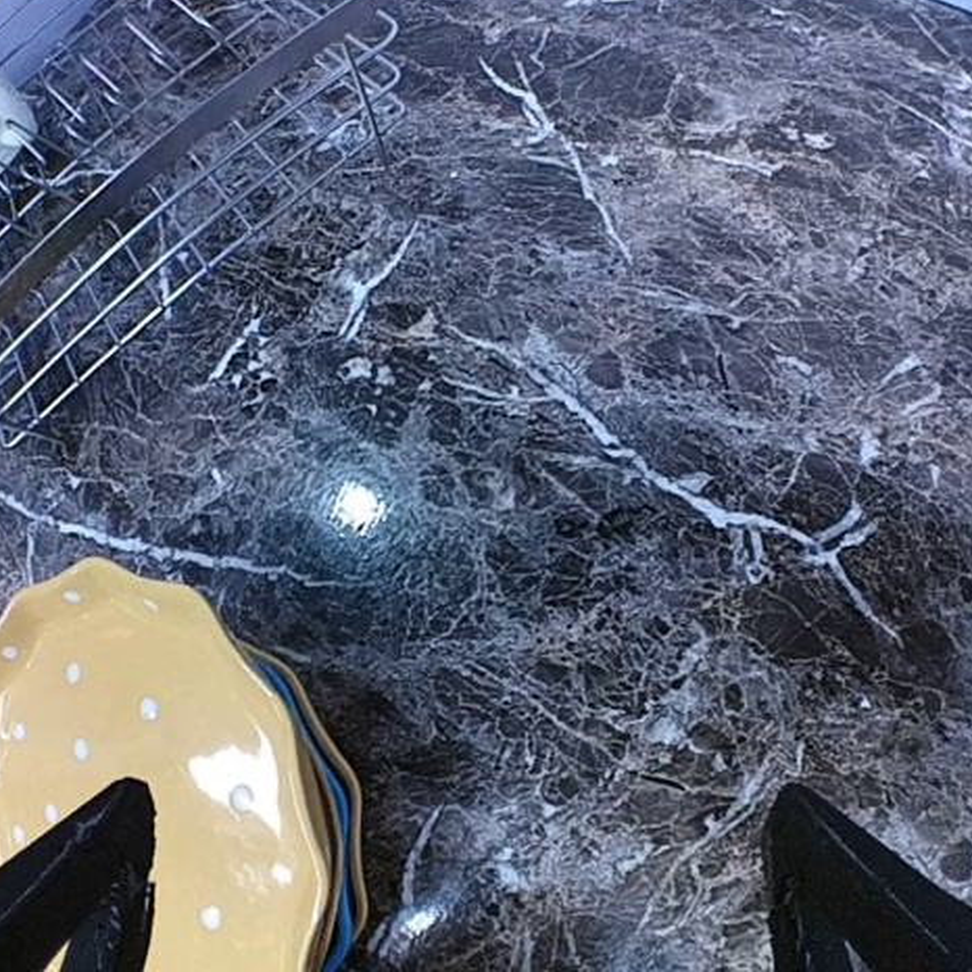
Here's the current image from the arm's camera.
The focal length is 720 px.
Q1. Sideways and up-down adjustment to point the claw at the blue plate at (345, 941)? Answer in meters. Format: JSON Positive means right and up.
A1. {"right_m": -0.039, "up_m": -0.142}

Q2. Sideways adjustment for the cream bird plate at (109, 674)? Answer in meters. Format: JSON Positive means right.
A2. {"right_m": -0.131}

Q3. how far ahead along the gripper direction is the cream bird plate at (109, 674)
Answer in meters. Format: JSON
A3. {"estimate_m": 0.120}

